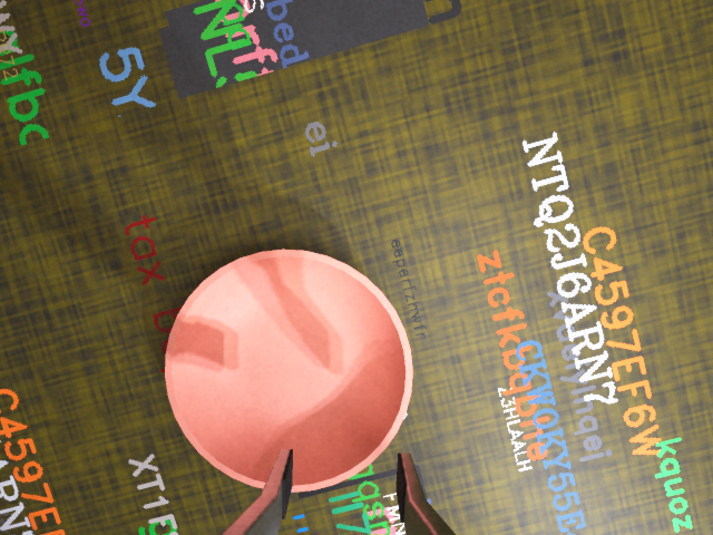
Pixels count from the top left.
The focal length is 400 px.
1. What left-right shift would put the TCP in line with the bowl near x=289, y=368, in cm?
2.7 cm left.
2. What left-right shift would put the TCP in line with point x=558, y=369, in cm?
10.1 cm right.
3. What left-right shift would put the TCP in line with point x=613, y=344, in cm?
12.6 cm right.
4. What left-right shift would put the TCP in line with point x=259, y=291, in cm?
4.0 cm left.
